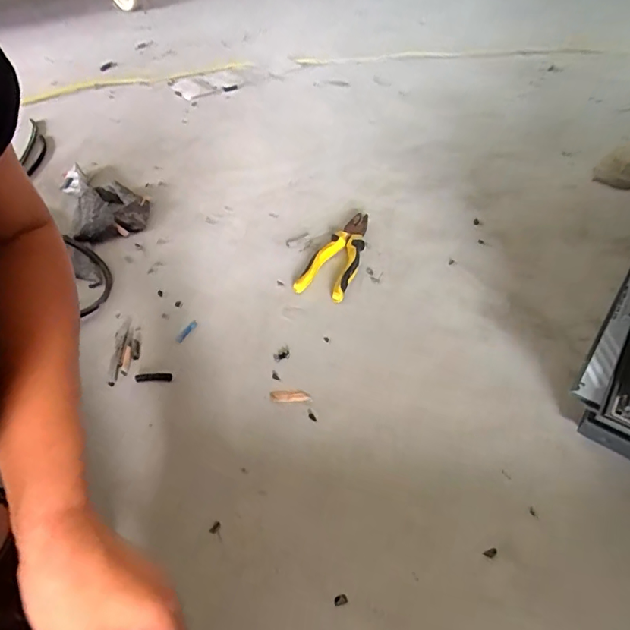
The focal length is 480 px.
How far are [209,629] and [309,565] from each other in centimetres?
8.8

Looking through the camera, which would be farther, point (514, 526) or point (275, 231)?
point (275, 231)

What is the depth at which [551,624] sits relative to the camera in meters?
0.360

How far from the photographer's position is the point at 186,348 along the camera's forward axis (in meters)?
0.578

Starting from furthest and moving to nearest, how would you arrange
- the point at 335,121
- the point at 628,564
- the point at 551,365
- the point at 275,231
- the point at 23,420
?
1. the point at 335,121
2. the point at 275,231
3. the point at 551,365
4. the point at 628,564
5. the point at 23,420

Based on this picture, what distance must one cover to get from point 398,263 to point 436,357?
17.4cm

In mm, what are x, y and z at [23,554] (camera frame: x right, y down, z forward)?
(-152, 125, 248)

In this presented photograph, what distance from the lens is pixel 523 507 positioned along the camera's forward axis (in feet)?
1.376

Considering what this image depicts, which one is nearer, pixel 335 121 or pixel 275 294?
pixel 275 294

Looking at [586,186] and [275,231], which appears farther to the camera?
[586,186]

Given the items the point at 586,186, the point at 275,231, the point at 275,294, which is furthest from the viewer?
the point at 586,186

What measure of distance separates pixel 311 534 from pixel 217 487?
10.2 centimetres

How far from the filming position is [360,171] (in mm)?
850

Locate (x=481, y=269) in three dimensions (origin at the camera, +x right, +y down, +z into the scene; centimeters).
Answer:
(22.9, -6.2, 65.4)

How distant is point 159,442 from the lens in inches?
19.25

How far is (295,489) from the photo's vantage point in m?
0.444

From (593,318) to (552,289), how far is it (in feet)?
0.203

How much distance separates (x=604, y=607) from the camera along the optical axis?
0.369 meters

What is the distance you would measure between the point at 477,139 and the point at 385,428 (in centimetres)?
64.7

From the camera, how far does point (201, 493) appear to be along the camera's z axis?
44.8 centimetres

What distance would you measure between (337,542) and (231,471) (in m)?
0.123

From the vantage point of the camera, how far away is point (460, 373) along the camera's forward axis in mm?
533

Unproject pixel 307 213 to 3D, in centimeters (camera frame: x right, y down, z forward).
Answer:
(-1.3, -16.2, 75.8)
